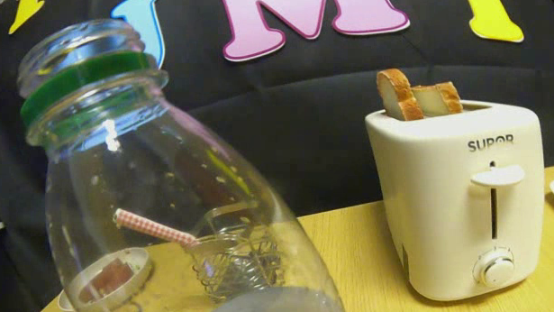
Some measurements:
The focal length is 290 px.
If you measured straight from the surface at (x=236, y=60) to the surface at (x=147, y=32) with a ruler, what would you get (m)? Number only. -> 0.224
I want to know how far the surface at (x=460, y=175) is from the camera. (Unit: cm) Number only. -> 15.7
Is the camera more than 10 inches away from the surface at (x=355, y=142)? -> Yes.
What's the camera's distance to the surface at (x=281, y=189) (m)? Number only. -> 0.550
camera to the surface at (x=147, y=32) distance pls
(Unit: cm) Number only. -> 53.0
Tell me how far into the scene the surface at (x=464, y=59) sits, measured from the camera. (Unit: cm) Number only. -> 46.3
